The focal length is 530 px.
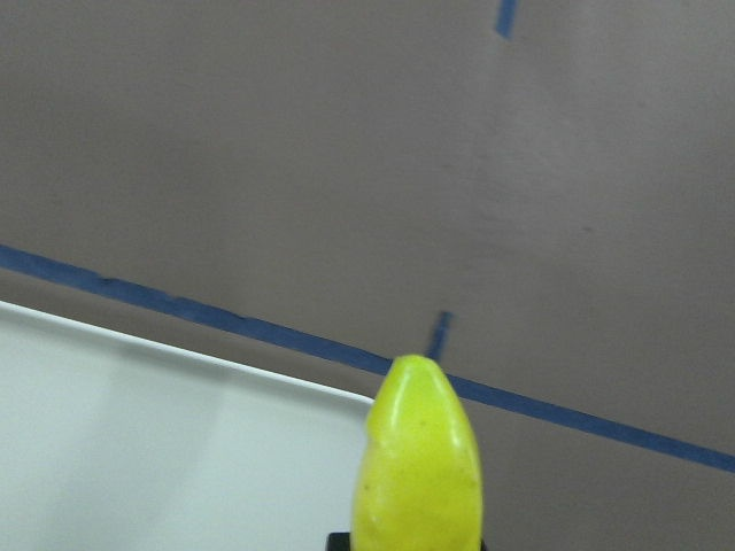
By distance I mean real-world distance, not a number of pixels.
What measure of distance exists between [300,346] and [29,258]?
0.134m

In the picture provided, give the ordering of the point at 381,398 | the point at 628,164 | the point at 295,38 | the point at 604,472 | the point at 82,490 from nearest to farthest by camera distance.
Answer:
the point at 381,398 → the point at 82,490 → the point at 295,38 → the point at 604,472 → the point at 628,164

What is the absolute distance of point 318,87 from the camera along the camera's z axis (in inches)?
11.55

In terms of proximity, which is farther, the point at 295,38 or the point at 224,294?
the point at 295,38

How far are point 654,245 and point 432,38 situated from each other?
194mm

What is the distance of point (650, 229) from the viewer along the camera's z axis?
1.145 feet

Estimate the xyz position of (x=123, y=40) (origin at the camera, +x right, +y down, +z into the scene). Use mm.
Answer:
(-123, -119, 267)

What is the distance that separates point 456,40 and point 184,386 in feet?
0.815

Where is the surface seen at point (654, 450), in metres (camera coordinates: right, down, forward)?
(0.180, 0.109, 0.336)

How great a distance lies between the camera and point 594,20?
13.77 inches

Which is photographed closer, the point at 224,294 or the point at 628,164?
the point at 224,294

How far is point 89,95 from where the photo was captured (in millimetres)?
261

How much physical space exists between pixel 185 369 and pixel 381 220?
0.129 meters

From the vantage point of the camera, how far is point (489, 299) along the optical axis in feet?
1.026

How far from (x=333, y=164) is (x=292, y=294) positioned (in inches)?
2.94

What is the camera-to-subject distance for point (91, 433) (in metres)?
0.249

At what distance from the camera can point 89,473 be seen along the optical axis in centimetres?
24.7

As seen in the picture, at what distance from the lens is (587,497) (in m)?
0.320

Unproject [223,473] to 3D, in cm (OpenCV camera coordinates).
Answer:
(-7.1, 9.6, 26.3)

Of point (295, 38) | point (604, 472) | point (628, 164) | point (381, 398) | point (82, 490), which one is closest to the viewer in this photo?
point (381, 398)

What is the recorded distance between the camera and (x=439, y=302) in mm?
304

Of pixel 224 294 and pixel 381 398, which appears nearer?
pixel 381 398

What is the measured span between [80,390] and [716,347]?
38.2 cm
